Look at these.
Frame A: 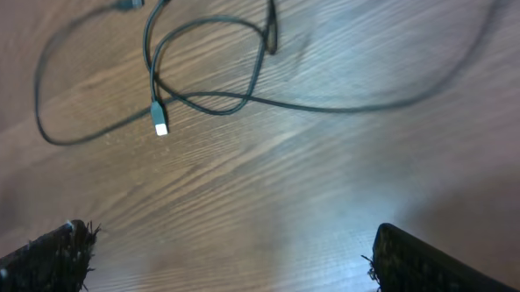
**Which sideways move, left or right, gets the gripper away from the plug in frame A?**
right

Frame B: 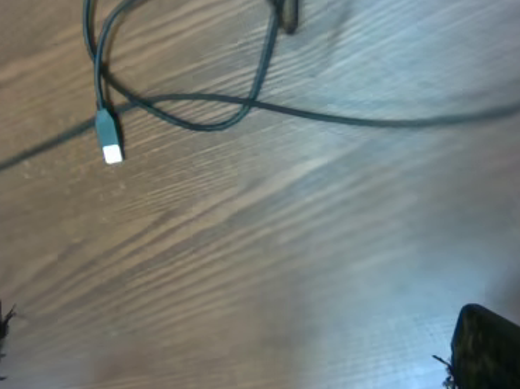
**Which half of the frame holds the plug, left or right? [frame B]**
left

